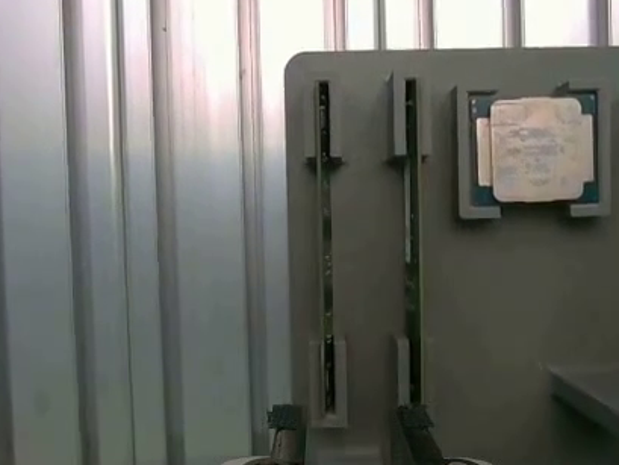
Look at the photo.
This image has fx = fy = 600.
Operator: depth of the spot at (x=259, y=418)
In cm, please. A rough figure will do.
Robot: 27
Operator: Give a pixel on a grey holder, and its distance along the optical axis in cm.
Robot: (x=516, y=329), 26 centimetres
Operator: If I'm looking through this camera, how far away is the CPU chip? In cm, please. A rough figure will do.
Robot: 25
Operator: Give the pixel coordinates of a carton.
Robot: carton not found
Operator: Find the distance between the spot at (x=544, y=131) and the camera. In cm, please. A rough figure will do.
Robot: 25
